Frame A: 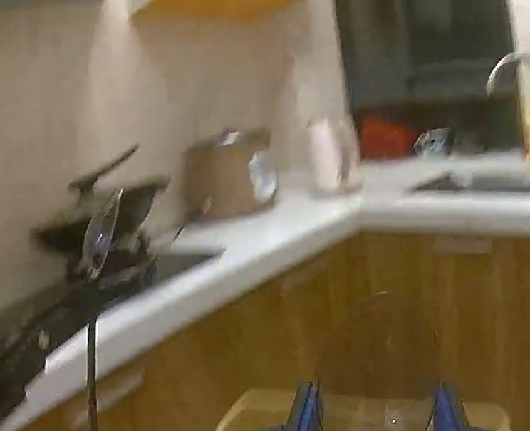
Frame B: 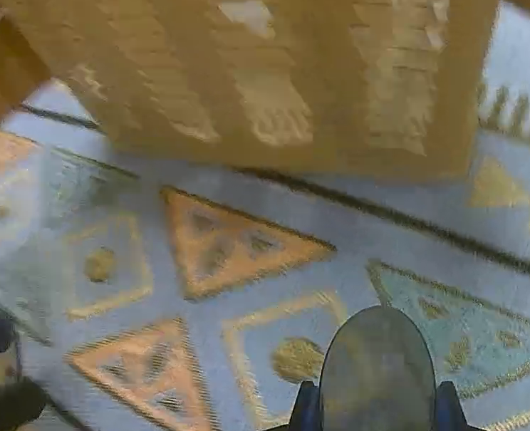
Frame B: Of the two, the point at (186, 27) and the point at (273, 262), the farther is the point at (273, 262).
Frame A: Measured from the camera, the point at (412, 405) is 10.7 cm away.
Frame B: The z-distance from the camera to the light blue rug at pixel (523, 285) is 14.4 cm.
